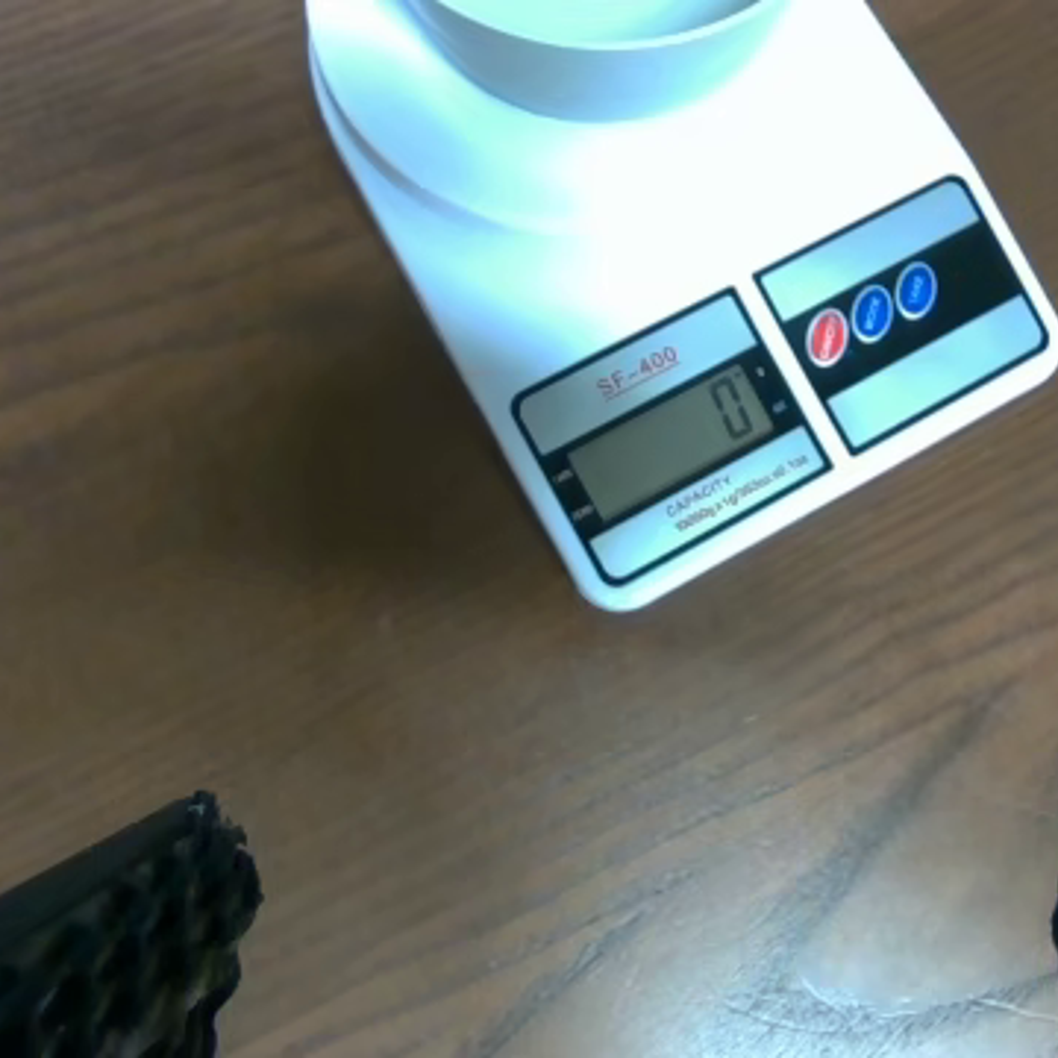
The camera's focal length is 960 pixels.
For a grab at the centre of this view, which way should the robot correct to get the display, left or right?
right

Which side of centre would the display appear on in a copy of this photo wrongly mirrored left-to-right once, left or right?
left

